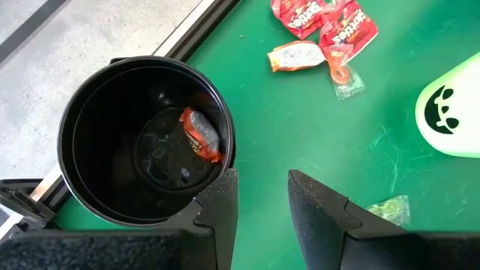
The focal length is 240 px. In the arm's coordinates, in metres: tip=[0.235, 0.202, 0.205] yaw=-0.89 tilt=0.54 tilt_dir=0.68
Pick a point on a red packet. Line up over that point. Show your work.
Red packet: at (349, 29)
Spot straight below the gripper: (250, 182)
Offset right in the image ≈ 0.134 m
Offset up in the image ≈ 0.203 m
Image right, in the arm's axes = (cos(yaw), sin(yaw)) = (cos(-0.89), sin(-0.89)) = (0.629, -0.777)
Image up, in the arm's axes = (-sin(yaw), cos(yaw)) = (0.777, 0.629)
Move = offset right × image right + offset up × image up = 0.134 × (0.629, -0.777) + 0.203 × (0.777, 0.629) = (0.242, 0.024) m
Target = tip + move = (0.235, 0.202) + (0.242, 0.024) = (0.477, 0.226) m
Distance to move = √(0.242² + 0.024²) = 0.243 m
Lined up before the move (within 0.02 m)? 0.243 ≥ 0.02, so no
